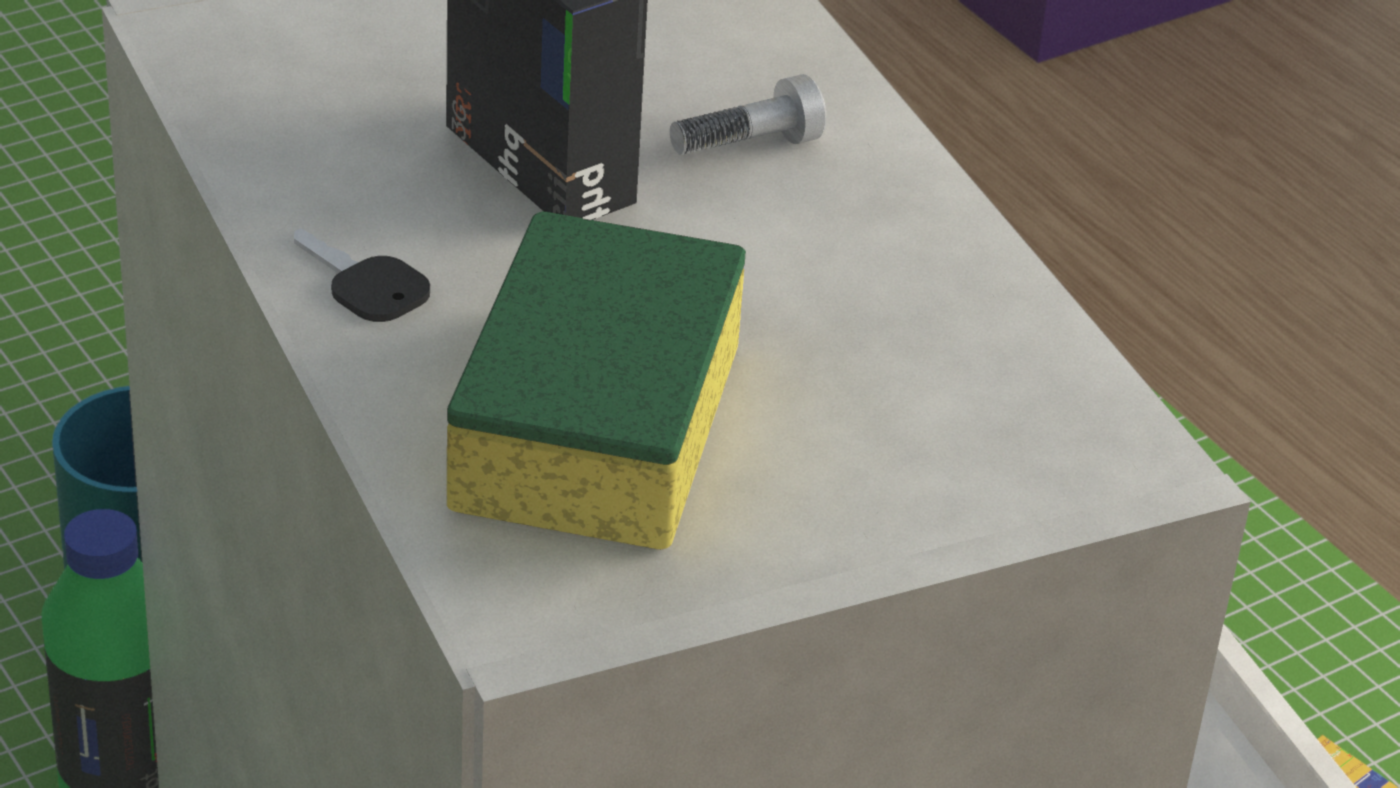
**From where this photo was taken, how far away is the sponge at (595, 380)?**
That's 0.89 meters.

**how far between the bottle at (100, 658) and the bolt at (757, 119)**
Straight line: 0.44 meters.

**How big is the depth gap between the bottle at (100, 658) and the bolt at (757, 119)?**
Roughly 0.27 meters farther from the camera.

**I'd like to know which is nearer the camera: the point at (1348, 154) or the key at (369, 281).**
Pretty sure it's the key at (369, 281).

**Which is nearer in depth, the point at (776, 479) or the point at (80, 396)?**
The point at (776, 479) is the nearer one.

